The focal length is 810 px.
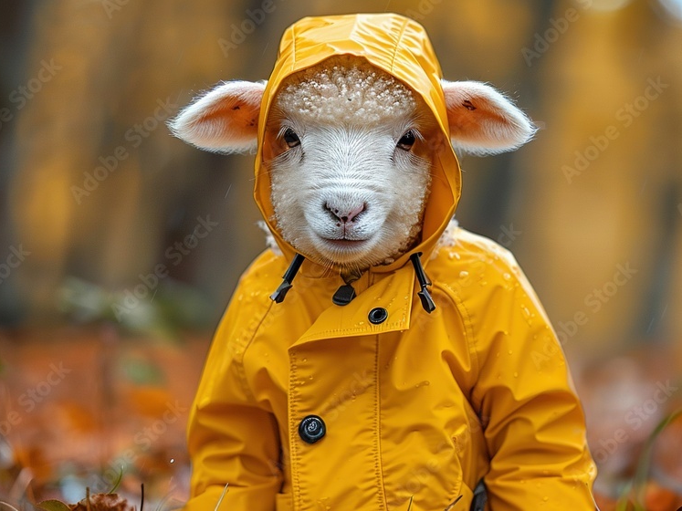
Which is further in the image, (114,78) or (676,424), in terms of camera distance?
(114,78)

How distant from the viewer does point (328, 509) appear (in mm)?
2289

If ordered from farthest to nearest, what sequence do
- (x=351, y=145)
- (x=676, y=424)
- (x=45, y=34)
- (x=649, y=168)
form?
(x=649, y=168), (x=45, y=34), (x=676, y=424), (x=351, y=145)

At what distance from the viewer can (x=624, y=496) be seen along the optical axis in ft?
8.56

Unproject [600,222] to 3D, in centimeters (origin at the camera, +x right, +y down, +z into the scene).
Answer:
(235, -30, 726)

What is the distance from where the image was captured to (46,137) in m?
6.14

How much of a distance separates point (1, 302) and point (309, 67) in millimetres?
5179

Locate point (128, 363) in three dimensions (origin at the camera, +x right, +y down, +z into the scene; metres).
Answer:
(-1.14, 0.58, 4.36)

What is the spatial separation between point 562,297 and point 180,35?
13.3ft

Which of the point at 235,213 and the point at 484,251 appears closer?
the point at 484,251

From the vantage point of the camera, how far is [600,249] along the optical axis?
7.31m

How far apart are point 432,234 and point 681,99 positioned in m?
5.19

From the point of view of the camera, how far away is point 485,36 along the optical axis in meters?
6.56

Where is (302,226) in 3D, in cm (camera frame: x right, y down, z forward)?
(-11, -8, 232)

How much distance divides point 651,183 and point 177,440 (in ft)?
15.4

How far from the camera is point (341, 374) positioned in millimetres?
2323

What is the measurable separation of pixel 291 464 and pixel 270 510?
0.83 feet

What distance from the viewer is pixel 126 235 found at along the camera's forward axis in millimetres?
6702

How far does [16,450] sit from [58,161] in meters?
3.17

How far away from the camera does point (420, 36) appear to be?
249 centimetres

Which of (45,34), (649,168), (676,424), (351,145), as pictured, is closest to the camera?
(351,145)

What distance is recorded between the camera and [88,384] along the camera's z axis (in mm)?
5694
